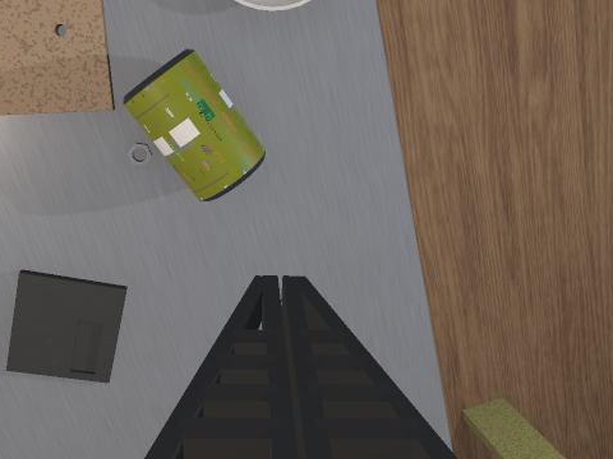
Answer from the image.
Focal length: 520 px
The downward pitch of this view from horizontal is 69°.
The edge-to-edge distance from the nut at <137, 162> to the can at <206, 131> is 1.6 centimetres.
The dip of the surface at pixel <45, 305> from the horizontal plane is 0°.
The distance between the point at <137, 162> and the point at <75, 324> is 17.2 centimetres.
